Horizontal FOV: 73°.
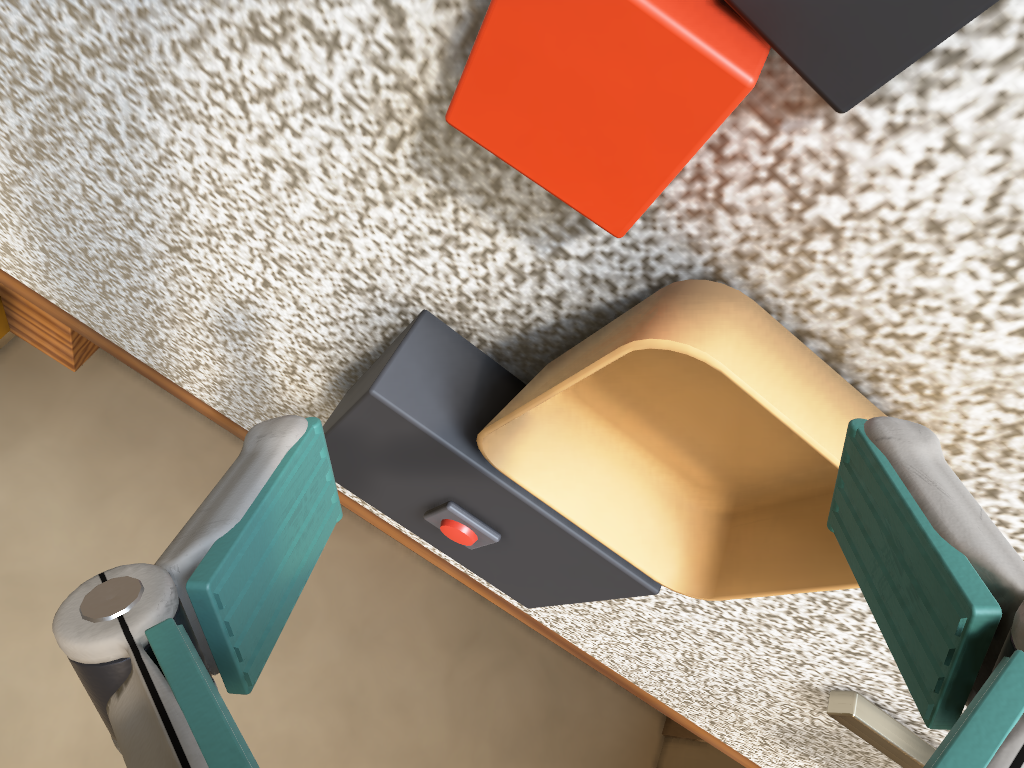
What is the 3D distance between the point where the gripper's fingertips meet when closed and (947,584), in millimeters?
64

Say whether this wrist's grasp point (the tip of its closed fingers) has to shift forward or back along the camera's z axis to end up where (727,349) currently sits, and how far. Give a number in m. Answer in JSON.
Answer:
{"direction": "forward", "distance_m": 0.057}

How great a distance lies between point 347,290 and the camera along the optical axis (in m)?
0.32

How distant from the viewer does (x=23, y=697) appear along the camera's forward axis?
2.34 m

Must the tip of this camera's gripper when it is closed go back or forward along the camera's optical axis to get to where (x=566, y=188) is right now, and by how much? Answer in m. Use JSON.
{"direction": "forward", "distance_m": 0.057}

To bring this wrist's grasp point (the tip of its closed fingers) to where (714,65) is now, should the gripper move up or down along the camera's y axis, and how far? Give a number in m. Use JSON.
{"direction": "up", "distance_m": 0.085}

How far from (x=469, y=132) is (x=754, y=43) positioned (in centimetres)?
7.5

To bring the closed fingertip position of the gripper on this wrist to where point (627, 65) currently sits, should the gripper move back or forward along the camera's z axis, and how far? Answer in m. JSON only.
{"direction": "forward", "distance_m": 0.023}

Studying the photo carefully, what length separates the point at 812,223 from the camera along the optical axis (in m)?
0.19

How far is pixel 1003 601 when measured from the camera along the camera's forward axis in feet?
0.29

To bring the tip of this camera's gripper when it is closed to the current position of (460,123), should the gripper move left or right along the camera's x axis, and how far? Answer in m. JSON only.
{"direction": "left", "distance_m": 0.026}

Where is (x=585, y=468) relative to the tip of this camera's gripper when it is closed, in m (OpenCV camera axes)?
(0.020, 0.021, 0.170)

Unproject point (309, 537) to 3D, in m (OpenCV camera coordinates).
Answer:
(-0.037, 0.028, 0.128)

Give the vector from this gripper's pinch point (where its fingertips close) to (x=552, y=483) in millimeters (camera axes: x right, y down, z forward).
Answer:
(5, 27, 163)

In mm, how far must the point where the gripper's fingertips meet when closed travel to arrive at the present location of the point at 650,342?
68

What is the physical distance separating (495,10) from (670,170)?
5.6cm

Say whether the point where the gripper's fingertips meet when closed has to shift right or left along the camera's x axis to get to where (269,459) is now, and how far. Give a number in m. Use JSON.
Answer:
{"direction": "left", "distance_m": 0.054}

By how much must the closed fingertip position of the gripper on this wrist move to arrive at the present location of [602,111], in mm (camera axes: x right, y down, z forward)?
(10, -82, 34)

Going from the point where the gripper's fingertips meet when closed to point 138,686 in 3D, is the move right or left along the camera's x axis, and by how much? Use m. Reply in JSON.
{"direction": "left", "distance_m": 0.059}

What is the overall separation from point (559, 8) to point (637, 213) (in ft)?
0.18
